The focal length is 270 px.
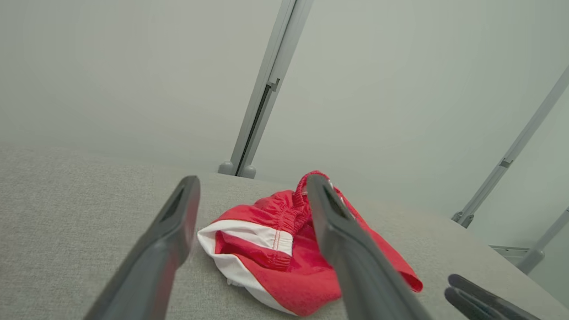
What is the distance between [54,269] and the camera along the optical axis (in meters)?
0.186

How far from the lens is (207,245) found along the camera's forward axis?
0.240 meters

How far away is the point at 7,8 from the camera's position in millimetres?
452

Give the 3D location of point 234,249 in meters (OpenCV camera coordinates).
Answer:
(-0.047, 0.085, 0.251)

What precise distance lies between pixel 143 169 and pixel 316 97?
0.520m

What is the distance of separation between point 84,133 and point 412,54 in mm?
889

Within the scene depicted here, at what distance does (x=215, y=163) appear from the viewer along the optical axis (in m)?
0.757

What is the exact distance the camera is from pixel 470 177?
1.101 meters

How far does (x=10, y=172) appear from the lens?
25.8cm

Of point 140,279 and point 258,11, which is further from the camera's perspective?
point 258,11

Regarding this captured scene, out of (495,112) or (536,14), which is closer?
(536,14)

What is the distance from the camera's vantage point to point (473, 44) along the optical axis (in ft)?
2.708

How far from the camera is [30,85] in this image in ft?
1.712

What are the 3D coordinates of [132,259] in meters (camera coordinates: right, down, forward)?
(-0.039, 0.026, 0.066)

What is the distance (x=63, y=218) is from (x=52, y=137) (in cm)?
50.5

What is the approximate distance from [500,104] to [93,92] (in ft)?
4.054

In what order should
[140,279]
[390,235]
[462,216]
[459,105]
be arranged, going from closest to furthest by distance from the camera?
[140,279]
[390,235]
[459,105]
[462,216]

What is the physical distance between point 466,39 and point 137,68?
2.955 ft

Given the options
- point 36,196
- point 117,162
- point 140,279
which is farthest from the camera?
point 117,162

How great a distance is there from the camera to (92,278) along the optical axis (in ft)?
0.634

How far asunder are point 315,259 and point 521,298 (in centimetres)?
39.5

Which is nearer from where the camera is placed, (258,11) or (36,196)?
(36,196)

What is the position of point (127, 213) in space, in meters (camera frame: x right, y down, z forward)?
(-0.165, 0.056, 0.269)
